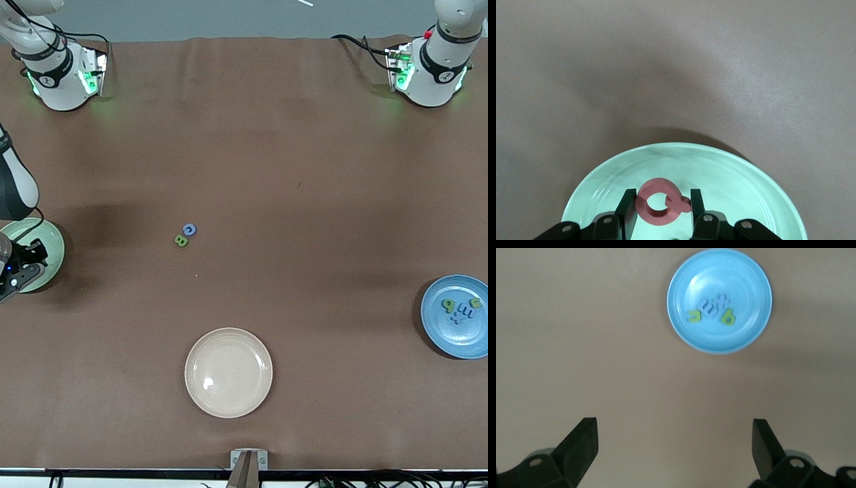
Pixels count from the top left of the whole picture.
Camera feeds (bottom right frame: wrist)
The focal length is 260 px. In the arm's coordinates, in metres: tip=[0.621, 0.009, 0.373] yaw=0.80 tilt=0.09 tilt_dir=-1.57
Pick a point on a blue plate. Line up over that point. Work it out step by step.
Blue plate: pixel (720, 263)
Where the gripper would land: (698, 336)
Error right in the image ~ 0.045 m
Error up in the image ~ 0.143 m
Image right, in the arm's axes = (cos(yaw), sin(yaw)) = (cos(0.80), sin(0.80)) = (0.697, 0.717)
Image up, in the arm's axes = (-sin(yaw), cos(yaw)) = (-0.717, 0.697)
Move = error right * image right + error up * image up = 0.045 * (0.697, 0.717) + 0.143 * (-0.717, 0.697) = (-0.071, 0.132) m
Goal = tip + move = (0.621, 0.009) + (-0.071, 0.132) = (0.550, 0.141) m
Length of the move = sqrt((-0.071)**2 + 0.132**2) = 0.150 m
Lined up before the move (within 0.02 m)? 0.150 >= 0.02, so no
